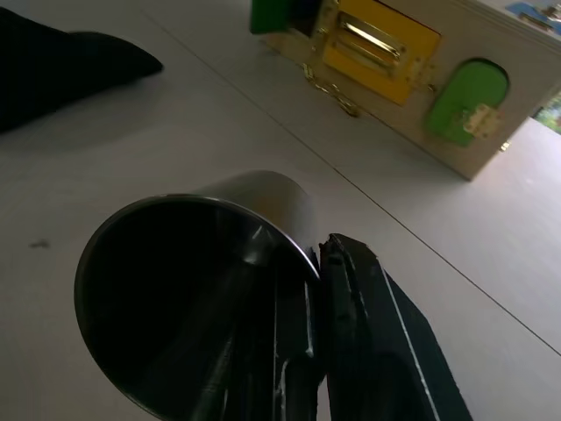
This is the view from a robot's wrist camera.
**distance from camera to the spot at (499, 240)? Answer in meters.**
Approximately 0.289 m.

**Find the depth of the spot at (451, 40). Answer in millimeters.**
That's 295 mm.

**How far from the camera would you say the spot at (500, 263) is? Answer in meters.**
Roughly 0.270 m from the viewpoint.

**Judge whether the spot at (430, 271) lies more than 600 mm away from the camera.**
nope

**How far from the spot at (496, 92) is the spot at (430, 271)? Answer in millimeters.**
Approximately 166 mm.

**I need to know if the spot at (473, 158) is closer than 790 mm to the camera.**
yep

